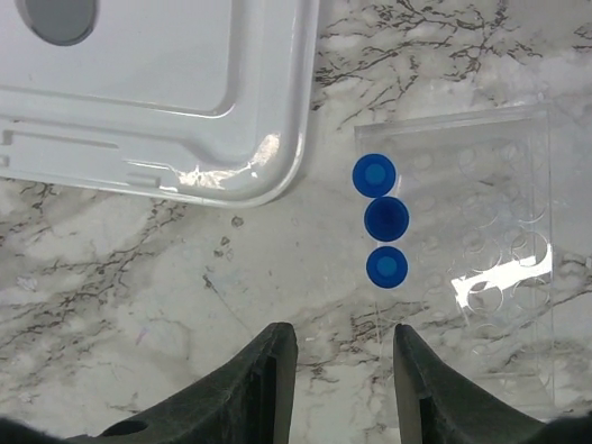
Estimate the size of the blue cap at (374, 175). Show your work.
Physical span ≈ 1.2 cm
Edges: (374, 154), (374, 197)
Span in the image = 197 - 154 = 43 px
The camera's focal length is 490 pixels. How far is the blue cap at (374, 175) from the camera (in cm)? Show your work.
Depth = focal length × physical span / span in the image = 490 × 1.2 / 43 = 13.7 cm
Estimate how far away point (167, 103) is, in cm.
21.1
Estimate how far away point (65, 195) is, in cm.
24.1
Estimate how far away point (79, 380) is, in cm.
26.7
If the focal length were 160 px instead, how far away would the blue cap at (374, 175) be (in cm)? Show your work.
Depth = focal length × physical span / span in the image = 160 × 1.2 / 43 = 4.5 cm
